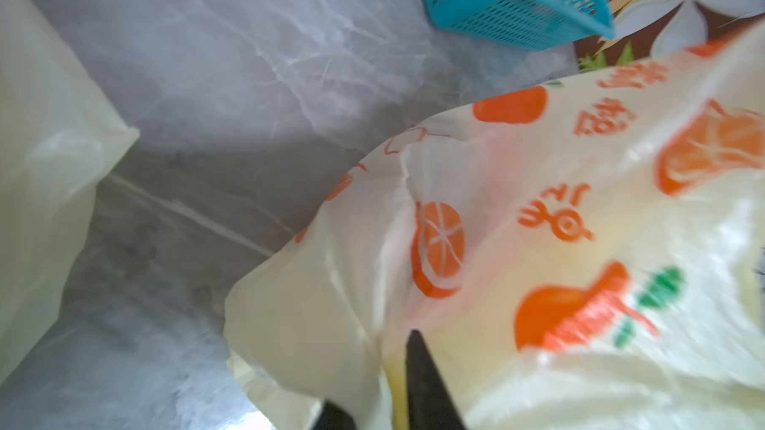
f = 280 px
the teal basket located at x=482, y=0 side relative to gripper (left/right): right
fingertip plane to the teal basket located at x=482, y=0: 0.257 m
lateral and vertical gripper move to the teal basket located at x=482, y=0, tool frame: right 0.093 m, up 0.116 m
